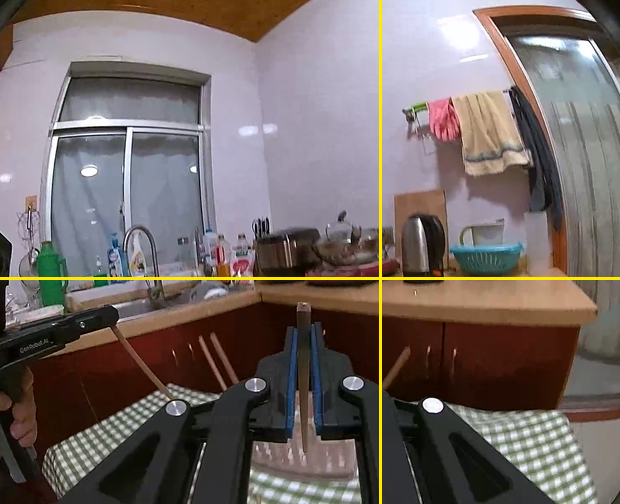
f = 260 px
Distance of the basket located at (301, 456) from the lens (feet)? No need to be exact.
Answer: roughly 1 foot
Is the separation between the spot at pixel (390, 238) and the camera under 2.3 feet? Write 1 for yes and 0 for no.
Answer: 0
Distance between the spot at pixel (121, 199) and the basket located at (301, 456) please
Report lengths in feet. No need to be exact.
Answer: roughly 5 feet
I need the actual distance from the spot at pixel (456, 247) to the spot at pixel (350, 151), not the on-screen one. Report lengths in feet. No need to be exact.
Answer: roughly 3 feet
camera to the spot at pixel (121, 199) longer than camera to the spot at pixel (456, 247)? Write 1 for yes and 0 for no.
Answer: 1
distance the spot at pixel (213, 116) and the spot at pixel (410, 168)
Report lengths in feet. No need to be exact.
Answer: roughly 4 feet
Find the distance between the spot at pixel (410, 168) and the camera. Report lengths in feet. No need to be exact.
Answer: roughly 4 feet
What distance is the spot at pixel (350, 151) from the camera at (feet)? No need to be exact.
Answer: roughly 4 feet
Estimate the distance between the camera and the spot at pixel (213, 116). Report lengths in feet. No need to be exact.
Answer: roughly 5 feet
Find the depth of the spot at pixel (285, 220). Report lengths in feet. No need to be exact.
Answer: roughly 6 feet
